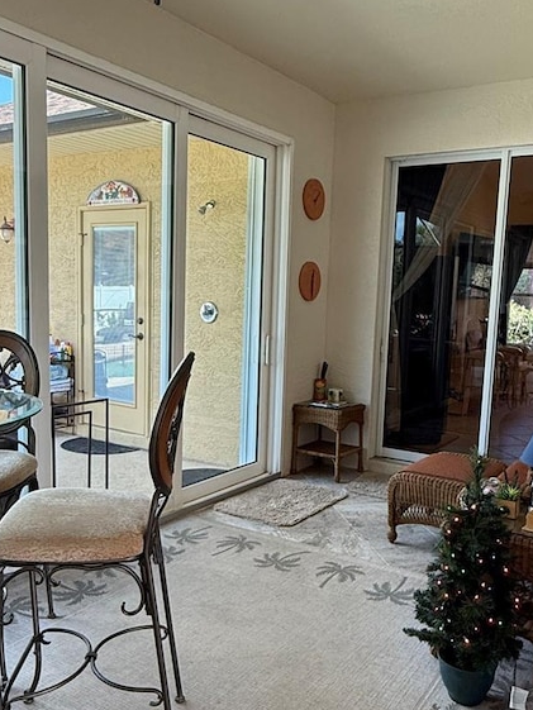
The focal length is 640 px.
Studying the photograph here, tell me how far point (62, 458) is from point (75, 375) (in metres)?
0.79

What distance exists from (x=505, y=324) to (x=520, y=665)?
9.28 ft

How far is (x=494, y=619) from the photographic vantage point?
204 centimetres

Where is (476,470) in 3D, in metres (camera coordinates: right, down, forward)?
(0.75, 0.41, 2.27)

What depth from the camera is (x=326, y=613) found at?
9.13 ft

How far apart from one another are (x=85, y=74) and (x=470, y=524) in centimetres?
271

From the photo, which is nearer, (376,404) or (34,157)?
(34,157)

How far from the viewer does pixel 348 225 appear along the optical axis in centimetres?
525

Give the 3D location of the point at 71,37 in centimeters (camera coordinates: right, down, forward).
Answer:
(-91, -148, 304)

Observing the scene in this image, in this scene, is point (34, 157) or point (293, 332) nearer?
point (34, 157)

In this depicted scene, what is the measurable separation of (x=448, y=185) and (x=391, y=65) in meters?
1.09

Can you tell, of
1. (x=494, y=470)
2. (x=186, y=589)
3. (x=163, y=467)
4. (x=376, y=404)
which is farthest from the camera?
(x=376, y=404)

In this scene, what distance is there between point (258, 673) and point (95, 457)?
328 centimetres

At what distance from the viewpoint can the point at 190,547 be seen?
3.45 m

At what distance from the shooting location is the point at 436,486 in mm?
3426

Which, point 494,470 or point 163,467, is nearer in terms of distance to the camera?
point 163,467

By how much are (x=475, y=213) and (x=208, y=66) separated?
2.26m

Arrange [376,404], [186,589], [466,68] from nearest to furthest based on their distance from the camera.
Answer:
[186,589] → [466,68] → [376,404]

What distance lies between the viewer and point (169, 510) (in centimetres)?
390

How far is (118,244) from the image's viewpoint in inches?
206

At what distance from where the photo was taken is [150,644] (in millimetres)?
2453

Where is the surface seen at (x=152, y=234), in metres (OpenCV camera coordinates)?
(-0.87, -0.92, 4.92)

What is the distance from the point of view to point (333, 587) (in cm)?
304
